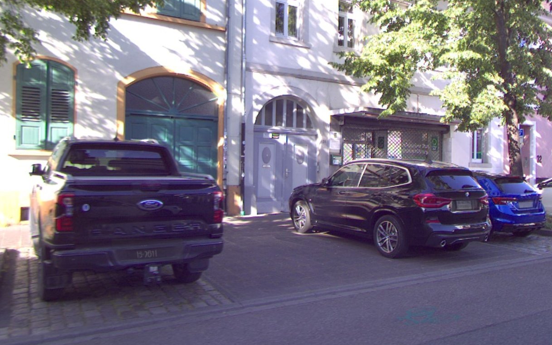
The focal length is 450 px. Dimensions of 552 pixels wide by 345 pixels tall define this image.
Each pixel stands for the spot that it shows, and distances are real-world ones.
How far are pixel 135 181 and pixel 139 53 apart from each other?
26.3ft

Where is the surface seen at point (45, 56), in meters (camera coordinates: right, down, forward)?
(-5.43, -2.64, 10.54)

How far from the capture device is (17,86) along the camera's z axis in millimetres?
10270

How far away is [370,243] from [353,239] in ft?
1.49

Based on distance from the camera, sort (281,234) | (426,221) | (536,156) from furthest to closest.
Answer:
(536,156) → (281,234) → (426,221)

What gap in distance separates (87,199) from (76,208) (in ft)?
0.43

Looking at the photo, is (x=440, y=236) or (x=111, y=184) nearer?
(x=111, y=184)

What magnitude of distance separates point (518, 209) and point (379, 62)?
15.2 feet

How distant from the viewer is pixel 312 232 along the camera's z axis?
9.75 meters

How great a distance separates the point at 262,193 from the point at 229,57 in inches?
160

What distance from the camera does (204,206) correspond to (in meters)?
5.14

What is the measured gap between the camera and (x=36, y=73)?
1045 cm

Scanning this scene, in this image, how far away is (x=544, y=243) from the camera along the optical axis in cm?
908

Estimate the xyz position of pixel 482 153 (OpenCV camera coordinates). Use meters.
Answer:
(8.85, -0.77, 18.93)

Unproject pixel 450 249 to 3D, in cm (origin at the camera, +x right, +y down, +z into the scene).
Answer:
(323, 138, 820)

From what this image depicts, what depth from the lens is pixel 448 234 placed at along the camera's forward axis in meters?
7.33

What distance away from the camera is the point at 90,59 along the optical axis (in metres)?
11.1

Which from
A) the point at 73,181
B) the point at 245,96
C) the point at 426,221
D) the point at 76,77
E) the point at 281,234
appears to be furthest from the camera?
the point at 245,96

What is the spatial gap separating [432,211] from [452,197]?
1.54 feet

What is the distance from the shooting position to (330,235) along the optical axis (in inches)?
371

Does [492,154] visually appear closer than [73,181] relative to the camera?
No

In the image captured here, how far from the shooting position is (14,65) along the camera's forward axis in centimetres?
1027

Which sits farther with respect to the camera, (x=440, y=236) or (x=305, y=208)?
(x=305, y=208)
